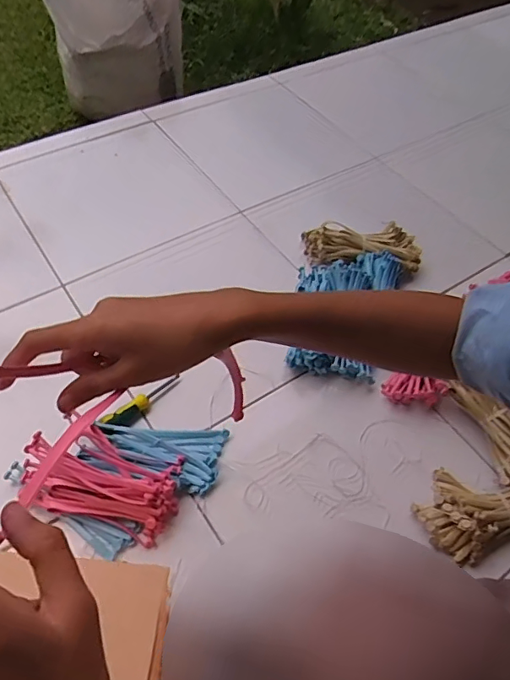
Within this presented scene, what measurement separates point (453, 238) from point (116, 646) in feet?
4.255

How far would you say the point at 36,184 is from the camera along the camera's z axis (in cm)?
113.9

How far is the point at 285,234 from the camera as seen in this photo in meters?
1.345

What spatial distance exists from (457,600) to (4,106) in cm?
181.4

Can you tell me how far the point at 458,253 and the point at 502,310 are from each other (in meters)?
1.198

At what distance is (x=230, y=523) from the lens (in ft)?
2.244

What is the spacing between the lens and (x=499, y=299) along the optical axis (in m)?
0.336

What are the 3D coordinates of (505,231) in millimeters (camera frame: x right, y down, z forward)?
(672, -291, 1348)

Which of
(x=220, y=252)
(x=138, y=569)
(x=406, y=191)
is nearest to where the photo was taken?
(x=138, y=569)

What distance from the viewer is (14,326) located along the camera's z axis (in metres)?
0.872

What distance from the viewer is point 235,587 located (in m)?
0.651

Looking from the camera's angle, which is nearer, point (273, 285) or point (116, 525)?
point (116, 525)

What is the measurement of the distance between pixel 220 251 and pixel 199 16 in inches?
49.56

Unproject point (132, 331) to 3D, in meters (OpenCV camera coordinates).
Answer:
(-0.072, -0.005, 0.294)

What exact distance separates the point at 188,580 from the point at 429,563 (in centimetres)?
31.6

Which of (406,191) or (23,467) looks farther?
(406,191)

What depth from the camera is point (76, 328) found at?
292 millimetres

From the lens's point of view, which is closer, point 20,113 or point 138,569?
point 138,569

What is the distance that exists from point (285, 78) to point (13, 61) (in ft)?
3.601

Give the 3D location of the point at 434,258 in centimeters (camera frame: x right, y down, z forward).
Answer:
(51.9, -23.6, 145.3)

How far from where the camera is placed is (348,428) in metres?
0.771

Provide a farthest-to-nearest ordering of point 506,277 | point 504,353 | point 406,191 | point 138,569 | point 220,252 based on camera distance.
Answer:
point 406,191
point 220,252
point 506,277
point 138,569
point 504,353

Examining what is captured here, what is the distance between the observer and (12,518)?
8.30 inches
